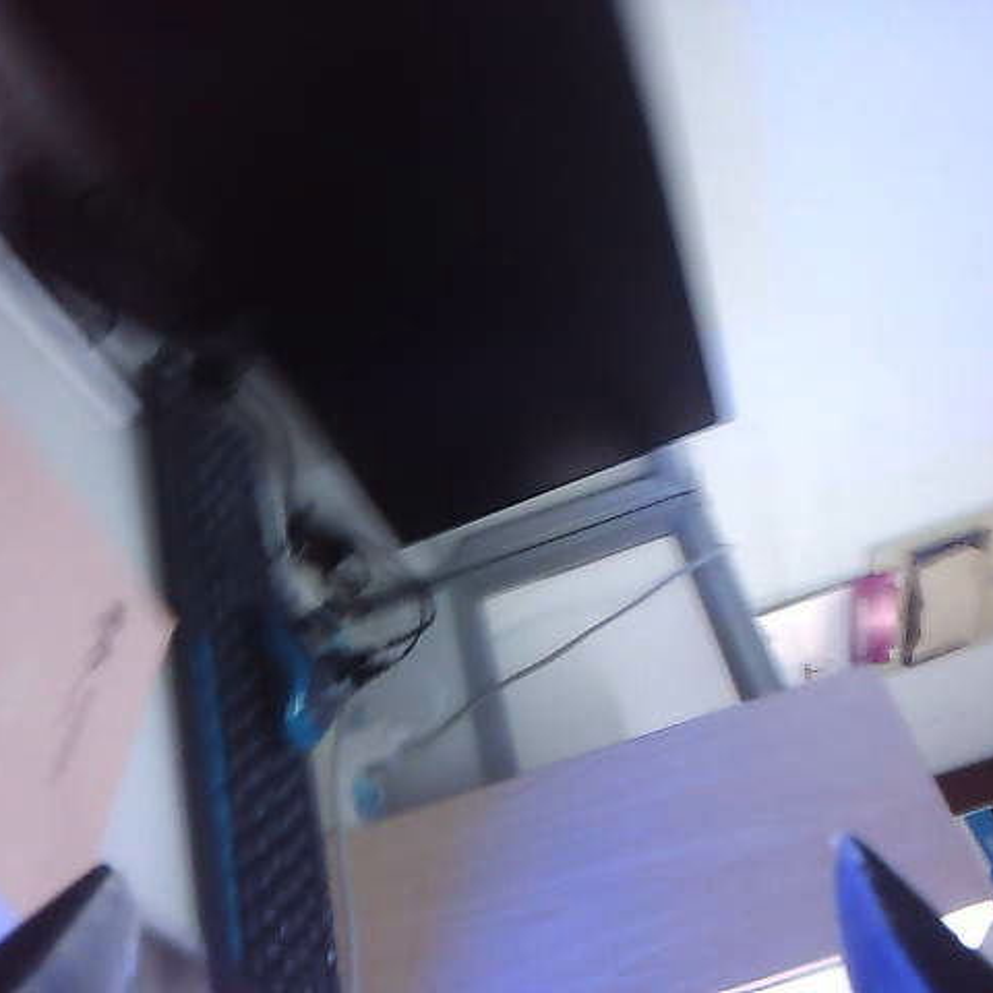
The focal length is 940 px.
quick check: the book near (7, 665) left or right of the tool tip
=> left
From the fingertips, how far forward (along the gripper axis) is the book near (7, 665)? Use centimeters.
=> 24.0 centimeters
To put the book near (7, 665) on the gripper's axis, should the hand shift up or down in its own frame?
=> down
